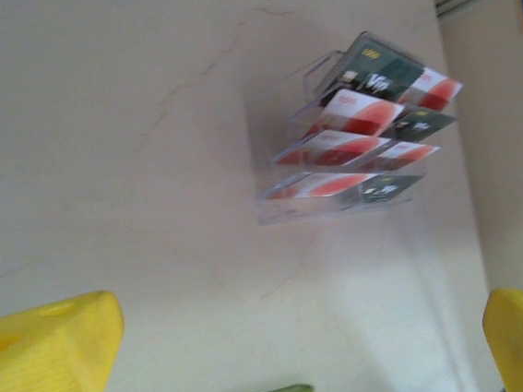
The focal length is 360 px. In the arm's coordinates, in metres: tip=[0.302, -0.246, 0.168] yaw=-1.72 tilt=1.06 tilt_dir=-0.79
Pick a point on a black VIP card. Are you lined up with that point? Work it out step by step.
Black VIP card: at (421, 123)
Going straight down, the gripper lands at: (96, 303)
Error right in the picture: about 0.233 m
Error up in the picture: about 0.158 m
Picture right, in the arm's axes = (cos(yaw), sin(yaw)) = (cos(-1.72), sin(-1.72)) = (-0.149, -0.989)
Picture up, in the arm's axes = (-sin(yaw), cos(yaw)) = (0.989, -0.149)
Move = error right * picture right + error up * picture up = 0.233 * (-0.149, -0.989) + 0.158 * (0.989, -0.149) = (0.122, -0.254) m
New position = tip + move = (0.302, -0.246) + (0.122, -0.254) = (0.424, -0.500) m
Distance to move = sqrt(0.122^2 + (-0.254)^2) = 0.282 m
Lined up (within 0.02 m)? 0.282 >= 0.02, so no
